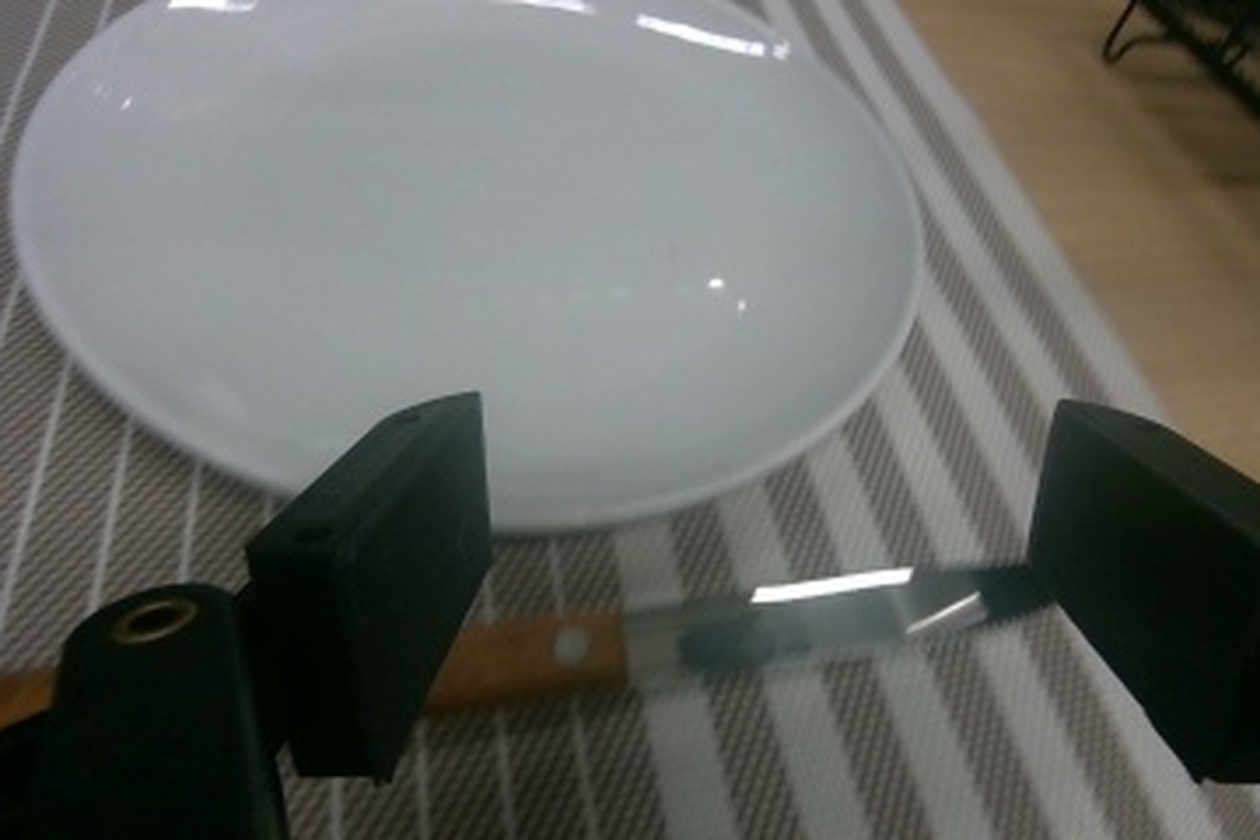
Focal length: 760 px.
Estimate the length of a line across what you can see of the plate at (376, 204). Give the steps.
True size: about 18.5 cm
Edge pixels: (22, 266), (918, 266)
Size in pixels = 918 - 22 = 896 px
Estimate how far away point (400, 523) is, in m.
0.074
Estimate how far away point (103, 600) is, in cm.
12.7
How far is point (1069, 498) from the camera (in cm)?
9.3
